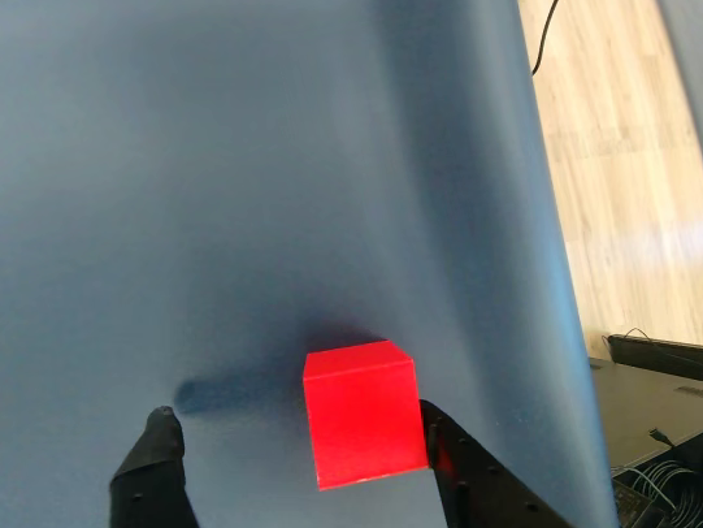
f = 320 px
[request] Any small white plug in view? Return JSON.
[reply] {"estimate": false}
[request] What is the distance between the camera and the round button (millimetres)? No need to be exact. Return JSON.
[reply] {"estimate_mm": null}
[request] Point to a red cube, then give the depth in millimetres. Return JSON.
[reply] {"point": [363, 410], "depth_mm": 101}
